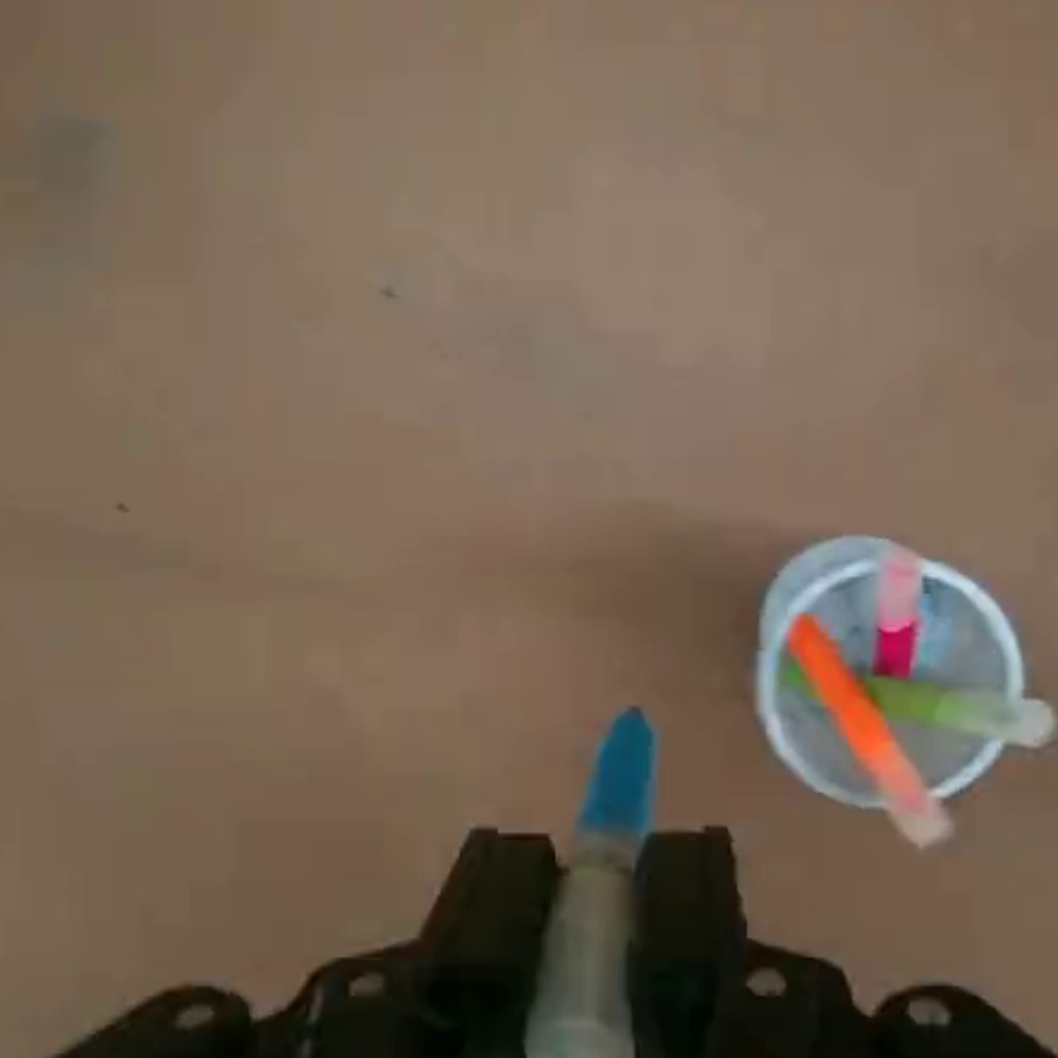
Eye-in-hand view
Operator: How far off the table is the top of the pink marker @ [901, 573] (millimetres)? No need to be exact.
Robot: 106 mm.
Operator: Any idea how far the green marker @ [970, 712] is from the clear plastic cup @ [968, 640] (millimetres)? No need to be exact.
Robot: 28 mm.
